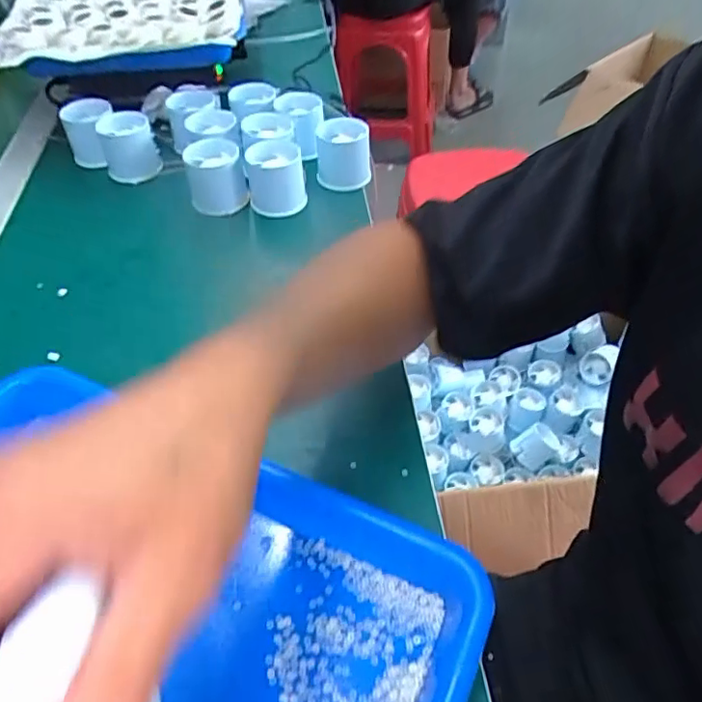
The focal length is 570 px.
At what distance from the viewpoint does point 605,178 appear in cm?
24.4

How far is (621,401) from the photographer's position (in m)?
0.290

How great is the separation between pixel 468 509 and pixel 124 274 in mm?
441

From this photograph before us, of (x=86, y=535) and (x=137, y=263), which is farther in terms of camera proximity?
(x=137, y=263)

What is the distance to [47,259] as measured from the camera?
1.649 feet

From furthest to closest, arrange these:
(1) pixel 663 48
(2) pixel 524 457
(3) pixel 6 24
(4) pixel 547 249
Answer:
(1) pixel 663 48, (2) pixel 524 457, (3) pixel 6 24, (4) pixel 547 249

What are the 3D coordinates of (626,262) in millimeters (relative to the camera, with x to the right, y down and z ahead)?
(122, -39, 254)

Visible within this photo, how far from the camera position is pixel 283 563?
31.9 centimetres

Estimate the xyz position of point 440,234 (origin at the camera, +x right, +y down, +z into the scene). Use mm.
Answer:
(50, -65, 322)

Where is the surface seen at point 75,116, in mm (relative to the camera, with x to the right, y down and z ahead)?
(-300, -256, 624)

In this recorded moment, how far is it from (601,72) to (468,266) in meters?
1.259

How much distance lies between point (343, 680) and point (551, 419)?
68.4 cm

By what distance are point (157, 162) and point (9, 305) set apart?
22.3 cm

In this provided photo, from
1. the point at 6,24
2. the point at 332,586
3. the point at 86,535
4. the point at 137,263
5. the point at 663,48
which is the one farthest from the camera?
the point at 663,48

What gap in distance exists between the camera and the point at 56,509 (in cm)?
14.8

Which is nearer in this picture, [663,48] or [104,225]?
[104,225]

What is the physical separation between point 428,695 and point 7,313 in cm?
41.8

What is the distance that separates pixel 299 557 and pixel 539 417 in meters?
0.651

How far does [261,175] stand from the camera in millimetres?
522

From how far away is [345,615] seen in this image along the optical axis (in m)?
0.298

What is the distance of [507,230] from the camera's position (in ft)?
0.955

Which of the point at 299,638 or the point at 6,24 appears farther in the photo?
the point at 6,24

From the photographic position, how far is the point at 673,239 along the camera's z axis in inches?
9.03
